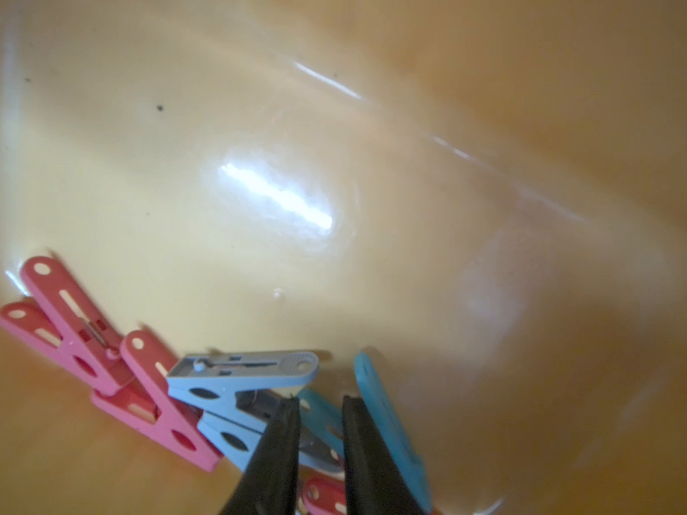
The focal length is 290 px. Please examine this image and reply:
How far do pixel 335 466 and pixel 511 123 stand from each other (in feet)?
0.361

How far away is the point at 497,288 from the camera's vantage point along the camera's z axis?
86 mm

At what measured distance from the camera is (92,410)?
11.1 cm

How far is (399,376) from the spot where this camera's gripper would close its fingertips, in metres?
0.029

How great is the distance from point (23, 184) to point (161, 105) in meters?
0.063

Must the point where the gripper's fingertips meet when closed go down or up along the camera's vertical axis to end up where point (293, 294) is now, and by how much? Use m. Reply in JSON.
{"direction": "up", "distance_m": 0.038}

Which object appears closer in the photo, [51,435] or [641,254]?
[641,254]

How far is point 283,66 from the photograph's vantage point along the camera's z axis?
0.075 metres

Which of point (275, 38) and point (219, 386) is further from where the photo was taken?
point (219, 386)

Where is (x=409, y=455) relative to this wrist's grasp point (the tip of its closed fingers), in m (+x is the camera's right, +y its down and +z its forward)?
(0.029, 0.011, 0.001)

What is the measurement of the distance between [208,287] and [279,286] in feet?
0.086

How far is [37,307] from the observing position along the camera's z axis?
0.107 meters

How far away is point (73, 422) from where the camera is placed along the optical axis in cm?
10.6

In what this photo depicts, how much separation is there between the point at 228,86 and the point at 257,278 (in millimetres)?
54

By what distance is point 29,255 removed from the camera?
101mm

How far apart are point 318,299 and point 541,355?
0.068 meters

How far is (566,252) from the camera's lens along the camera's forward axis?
0.267 ft

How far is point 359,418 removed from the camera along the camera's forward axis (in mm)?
84

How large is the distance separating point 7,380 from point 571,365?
196 mm

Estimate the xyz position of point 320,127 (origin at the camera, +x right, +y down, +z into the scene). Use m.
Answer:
(-0.007, -0.034, 0.079)

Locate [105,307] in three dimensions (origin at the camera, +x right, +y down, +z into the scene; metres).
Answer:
(-0.092, 0.018, 0.104)

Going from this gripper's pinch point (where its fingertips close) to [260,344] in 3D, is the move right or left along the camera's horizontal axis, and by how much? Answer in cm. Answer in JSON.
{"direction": "left", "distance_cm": 2.2}

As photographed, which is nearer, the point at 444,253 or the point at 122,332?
the point at 444,253

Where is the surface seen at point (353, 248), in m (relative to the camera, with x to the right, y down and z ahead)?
(0.002, -0.003, 0.087)

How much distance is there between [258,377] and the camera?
0.308 ft
